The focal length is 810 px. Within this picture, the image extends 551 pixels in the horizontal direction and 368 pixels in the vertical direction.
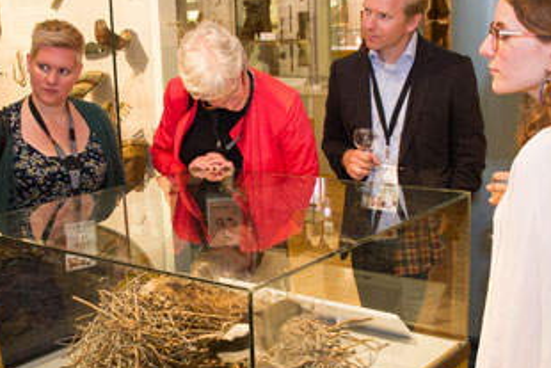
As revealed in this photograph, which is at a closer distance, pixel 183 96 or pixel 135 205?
pixel 135 205

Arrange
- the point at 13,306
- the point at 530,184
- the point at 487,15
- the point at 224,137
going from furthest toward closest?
1. the point at 487,15
2. the point at 224,137
3. the point at 13,306
4. the point at 530,184

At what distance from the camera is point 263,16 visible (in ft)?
25.4

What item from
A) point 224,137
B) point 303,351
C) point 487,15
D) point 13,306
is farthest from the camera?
point 487,15

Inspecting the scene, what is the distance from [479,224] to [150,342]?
2.43 m

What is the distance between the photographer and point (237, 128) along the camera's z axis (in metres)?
2.97

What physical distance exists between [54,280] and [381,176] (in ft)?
4.27

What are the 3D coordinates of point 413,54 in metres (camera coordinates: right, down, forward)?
(0.53, -0.50, 3.16)

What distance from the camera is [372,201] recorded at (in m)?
2.19

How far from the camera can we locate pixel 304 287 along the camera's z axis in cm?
166

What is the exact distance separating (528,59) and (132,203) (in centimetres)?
122

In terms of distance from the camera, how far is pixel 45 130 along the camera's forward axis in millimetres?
2801

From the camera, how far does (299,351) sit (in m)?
1.74

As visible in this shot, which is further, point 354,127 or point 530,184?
point 354,127

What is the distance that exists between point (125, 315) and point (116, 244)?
0.55 feet

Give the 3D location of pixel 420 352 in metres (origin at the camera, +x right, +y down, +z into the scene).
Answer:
(0.38, 0.45, 2.17)

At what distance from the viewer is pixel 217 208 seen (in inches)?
87.1

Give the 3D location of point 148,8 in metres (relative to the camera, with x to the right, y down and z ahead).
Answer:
(-0.67, -0.93, 4.30)

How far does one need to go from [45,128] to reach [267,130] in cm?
78

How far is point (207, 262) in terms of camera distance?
164 centimetres

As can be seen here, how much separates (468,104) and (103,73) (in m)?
2.35

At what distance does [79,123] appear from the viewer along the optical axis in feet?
9.48
